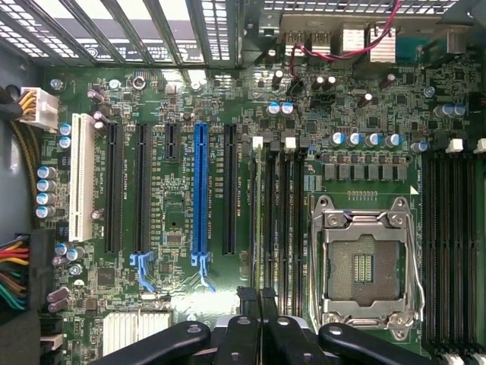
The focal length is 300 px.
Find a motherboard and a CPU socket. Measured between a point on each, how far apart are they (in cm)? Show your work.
Motherboard: pixel (259, 176), depth ≈ 21.2 cm
CPU socket: pixel (365, 279), depth ≈ 21.4 cm
Gap in the image plane ≈ 10.7 cm
Depth gap = 21.4 − 21.2 = 0.2 cm
Total distance = √(gap in the image plane² + depth gap²) = √(10.7² + 0.2²) = 10.7 cm
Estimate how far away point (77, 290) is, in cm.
21.3
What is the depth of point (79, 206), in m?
0.20
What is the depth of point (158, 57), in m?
0.20
